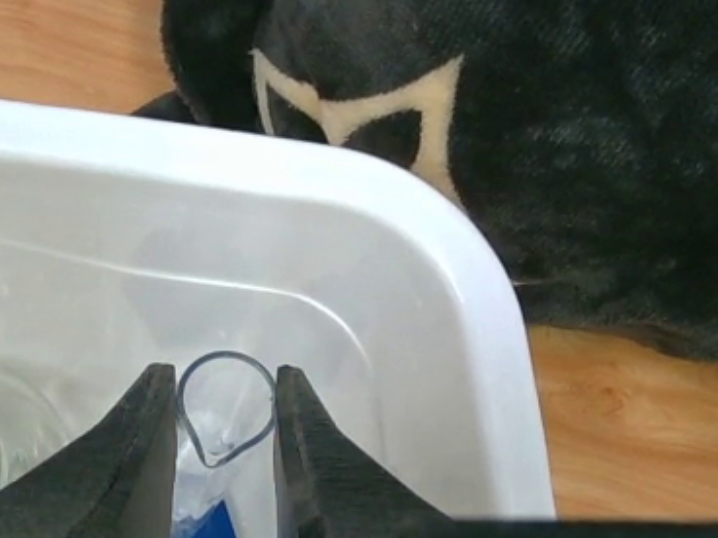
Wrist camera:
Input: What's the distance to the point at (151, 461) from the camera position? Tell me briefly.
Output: Roughly 10.6 centimetres from the viewpoint.
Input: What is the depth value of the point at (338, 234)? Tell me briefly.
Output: 16.9 centimetres from the camera.
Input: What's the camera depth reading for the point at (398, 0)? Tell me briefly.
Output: Estimated at 23.1 centimetres.
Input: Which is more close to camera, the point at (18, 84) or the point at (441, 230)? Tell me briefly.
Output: the point at (441, 230)
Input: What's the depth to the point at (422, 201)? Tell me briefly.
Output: It's about 16.5 centimetres away.
